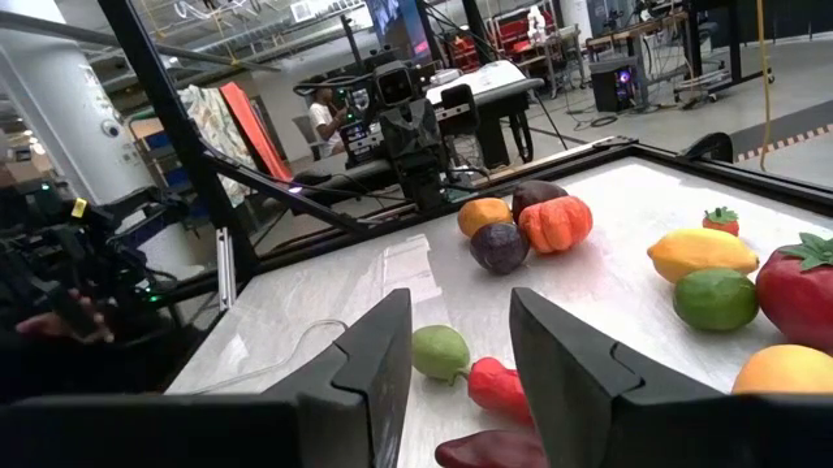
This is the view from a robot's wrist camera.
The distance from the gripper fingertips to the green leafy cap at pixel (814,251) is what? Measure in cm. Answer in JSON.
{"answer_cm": 28.4}
